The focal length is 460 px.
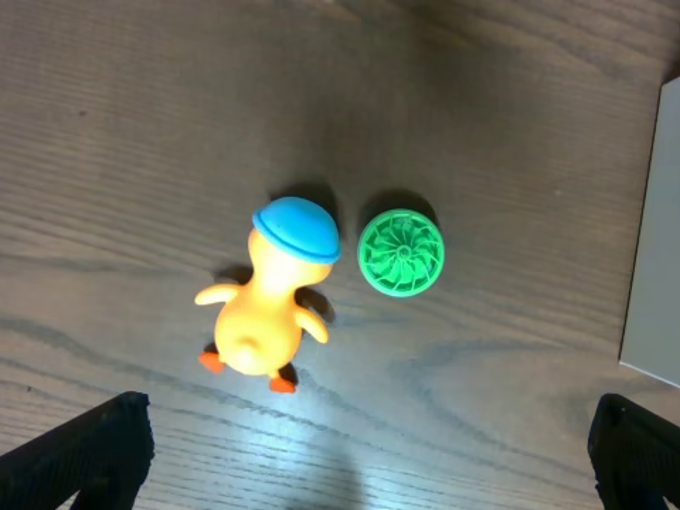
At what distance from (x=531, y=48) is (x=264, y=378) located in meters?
0.28

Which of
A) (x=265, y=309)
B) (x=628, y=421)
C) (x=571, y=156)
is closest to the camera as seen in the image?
(x=628, y=421)

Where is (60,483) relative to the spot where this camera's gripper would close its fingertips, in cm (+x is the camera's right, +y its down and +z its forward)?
(-4.7, 0.1, -2.4)

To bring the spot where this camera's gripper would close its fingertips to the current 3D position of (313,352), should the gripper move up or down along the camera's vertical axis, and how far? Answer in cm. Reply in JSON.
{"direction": "down", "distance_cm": 2.8}

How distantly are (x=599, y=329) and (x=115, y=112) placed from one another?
1.125 feet

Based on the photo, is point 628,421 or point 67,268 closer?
point 628,421

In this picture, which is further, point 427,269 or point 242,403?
point 242,403

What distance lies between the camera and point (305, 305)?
296 mm

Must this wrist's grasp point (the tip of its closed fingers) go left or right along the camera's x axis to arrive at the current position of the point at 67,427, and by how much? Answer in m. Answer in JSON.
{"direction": "left", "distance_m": 0.050}

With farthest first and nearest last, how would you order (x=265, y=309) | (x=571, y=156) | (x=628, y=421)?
(x=571, y=156) → (x=265, y=309) → (x=628, y=421)

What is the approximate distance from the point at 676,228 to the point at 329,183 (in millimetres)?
209

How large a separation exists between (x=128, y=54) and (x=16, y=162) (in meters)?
0.10

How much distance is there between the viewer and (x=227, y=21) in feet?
0.97

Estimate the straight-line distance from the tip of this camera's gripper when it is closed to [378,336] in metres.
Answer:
0.20

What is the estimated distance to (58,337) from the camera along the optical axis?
30.0 cm

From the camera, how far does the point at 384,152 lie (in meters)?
0.29

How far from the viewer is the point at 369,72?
294 millimetres

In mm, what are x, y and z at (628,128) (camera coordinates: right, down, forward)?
(190, -84, 291)

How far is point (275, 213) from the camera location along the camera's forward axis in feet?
0.83

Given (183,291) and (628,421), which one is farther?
(183,291)

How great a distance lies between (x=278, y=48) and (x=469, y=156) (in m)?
0.14

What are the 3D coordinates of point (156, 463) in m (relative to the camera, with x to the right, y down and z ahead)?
(-0.117, 0.134, 0.299)

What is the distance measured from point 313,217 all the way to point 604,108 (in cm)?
20.5

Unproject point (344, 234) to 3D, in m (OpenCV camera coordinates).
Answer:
(0.004, -0.013, 0.296)

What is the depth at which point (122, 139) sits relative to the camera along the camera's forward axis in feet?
0.98

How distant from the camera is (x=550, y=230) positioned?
0.962 feet

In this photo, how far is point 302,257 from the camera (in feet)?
0.81
